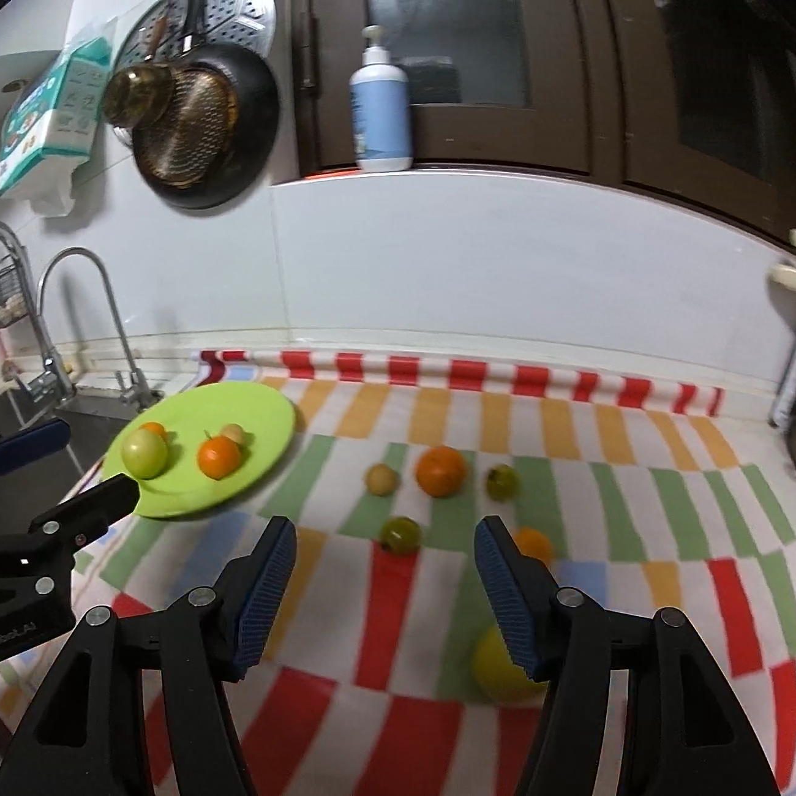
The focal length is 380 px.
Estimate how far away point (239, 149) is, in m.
0.309
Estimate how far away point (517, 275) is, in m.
0.369
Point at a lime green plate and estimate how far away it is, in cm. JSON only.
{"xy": [201, 410], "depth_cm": 41.6}
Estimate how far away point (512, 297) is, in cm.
38.5
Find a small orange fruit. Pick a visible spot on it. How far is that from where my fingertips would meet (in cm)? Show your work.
Where the fingertips would meet: pixel (388, 525), depth: about 12.9 cm
Small orange fruit: pixel (442, 468), depth: about 28.6 cm
Forward = object depth - fingertip depth = 28.6 - 12.9 = 15.7 cm
Right of the fingertips: about 4.3 cm
Down from the fingertips: about 0.0 cm
Straight-line distance = sqrt(forward^2 + right^2 + down^2) = sqrt(15.7^2 + 4.3^2 + 0.0^2) = 16.3 cm
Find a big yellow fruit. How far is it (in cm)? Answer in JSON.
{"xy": [496, 675], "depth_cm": 15.1}
